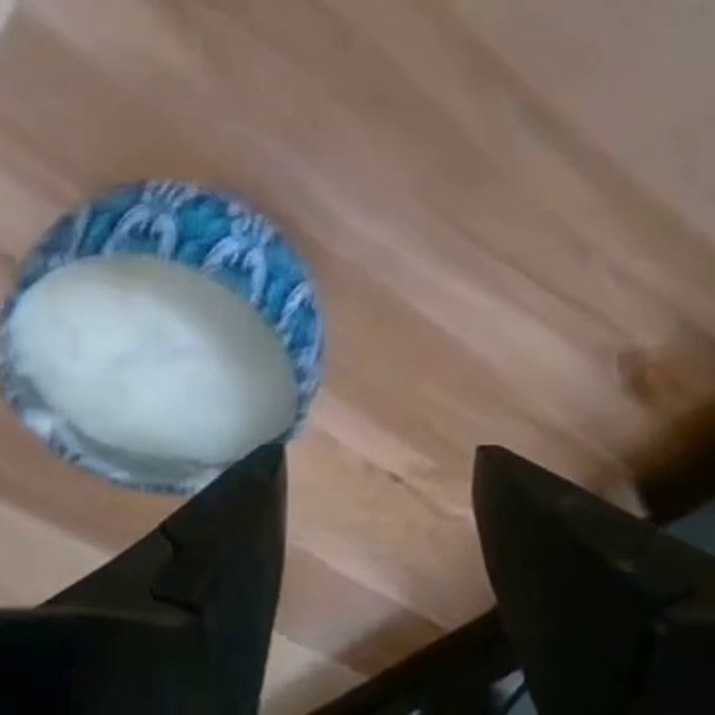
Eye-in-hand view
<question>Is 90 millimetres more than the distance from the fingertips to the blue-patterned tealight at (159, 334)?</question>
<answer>yep</answer>
